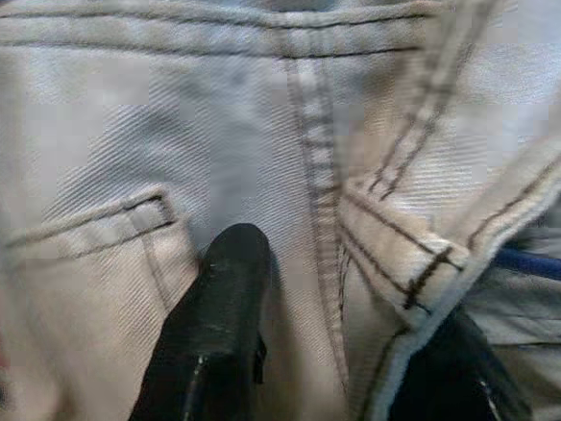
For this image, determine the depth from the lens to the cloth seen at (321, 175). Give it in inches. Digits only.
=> 4
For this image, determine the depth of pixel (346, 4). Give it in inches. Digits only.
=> 3
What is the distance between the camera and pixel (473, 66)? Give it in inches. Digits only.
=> 3
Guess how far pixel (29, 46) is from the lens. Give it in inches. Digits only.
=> 3
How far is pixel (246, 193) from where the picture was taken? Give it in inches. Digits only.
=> 4
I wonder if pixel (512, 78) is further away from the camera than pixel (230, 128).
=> no
